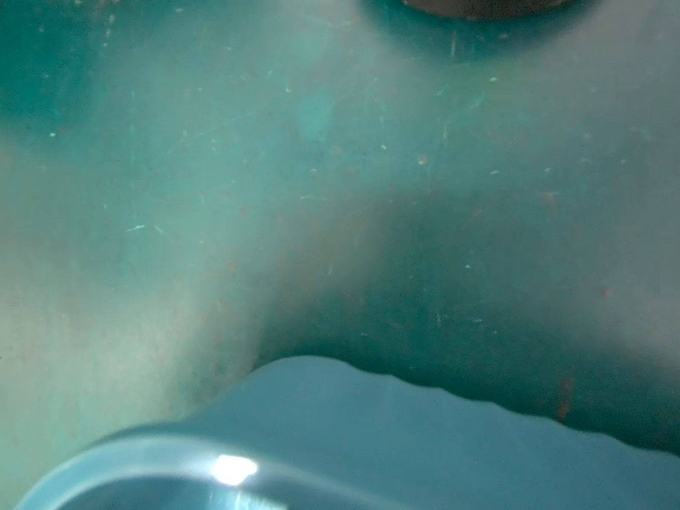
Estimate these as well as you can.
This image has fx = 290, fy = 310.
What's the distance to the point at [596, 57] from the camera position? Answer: About 94 millimeters.
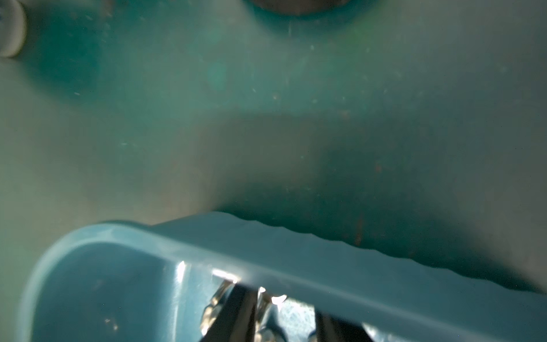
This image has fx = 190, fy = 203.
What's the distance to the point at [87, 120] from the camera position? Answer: About 157 millimeters.
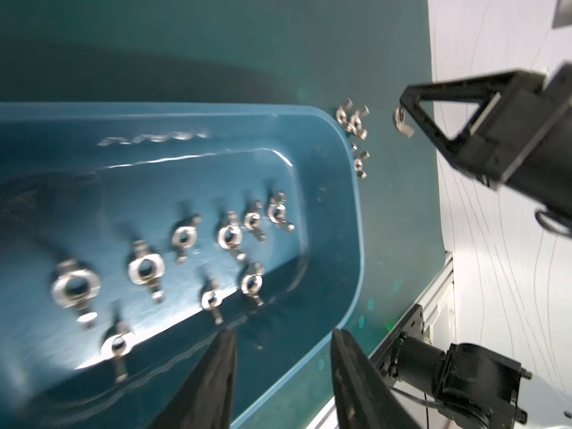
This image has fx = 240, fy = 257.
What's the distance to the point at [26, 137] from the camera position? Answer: About 93 millimeters.
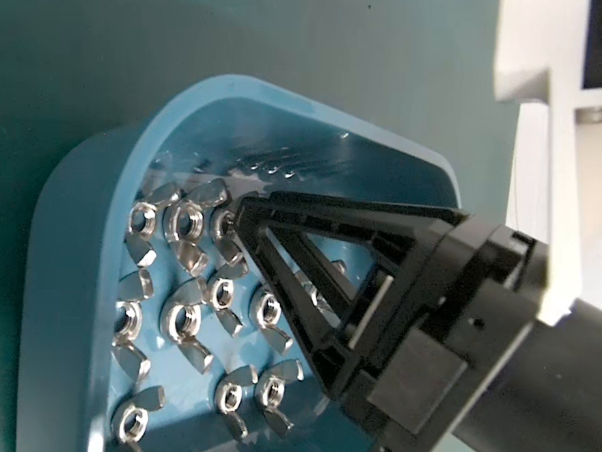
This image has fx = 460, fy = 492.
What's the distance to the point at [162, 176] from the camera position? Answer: About 180 millimeters.
